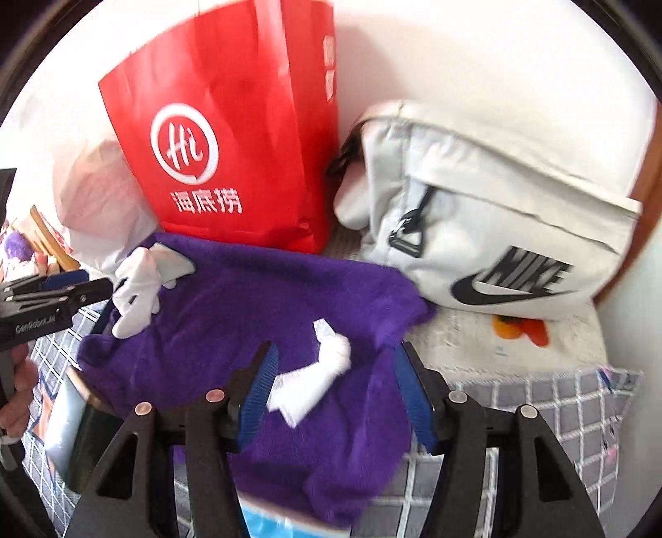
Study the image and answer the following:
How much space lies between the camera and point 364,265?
0.760 ft

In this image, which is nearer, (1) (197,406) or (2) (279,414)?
(1) (197,406)

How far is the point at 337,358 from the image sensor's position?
0.196 m

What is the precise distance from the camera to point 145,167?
0.653 ft

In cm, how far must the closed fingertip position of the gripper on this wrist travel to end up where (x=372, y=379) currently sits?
7.4

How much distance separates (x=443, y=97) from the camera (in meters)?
0.204

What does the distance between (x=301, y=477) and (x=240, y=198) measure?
0.790ft

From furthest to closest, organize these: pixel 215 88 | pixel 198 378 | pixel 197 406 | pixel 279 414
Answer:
pixel 198 378 > pixel 279 414 > pixel 215 88 > pixel 197 406

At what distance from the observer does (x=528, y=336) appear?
216mm

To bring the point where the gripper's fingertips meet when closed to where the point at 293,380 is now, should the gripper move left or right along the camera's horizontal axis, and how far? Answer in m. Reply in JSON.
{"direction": "left", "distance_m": 0.036}

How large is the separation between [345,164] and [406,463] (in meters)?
0.286

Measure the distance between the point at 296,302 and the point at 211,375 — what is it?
0.109 metres

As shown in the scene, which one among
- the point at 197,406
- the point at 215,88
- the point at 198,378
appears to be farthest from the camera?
the point at 198,378

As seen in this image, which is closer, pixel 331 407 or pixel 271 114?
pixel 271 114

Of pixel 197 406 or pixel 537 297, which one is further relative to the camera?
pixel 537 297

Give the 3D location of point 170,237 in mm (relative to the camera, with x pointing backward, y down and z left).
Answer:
(-275, -57, 214)

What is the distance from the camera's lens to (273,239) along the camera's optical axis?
0.249 m

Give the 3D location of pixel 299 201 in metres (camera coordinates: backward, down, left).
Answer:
(-0.212, -0.070, 0.032)

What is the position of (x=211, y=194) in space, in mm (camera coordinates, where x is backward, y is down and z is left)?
(-216, -85, 122)

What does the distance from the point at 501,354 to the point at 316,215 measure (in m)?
0.230

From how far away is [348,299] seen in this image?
0.235m

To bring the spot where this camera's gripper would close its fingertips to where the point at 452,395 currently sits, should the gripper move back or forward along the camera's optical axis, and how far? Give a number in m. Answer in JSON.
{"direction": "back", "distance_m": 0.056}

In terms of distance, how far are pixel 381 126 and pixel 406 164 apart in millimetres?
36

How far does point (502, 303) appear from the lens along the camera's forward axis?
0.206 m

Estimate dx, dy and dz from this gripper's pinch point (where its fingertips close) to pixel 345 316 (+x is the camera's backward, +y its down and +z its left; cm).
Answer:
(-10.0, -0.5, -0.7)

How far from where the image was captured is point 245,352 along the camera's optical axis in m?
0.218

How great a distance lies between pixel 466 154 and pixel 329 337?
0.590 ft
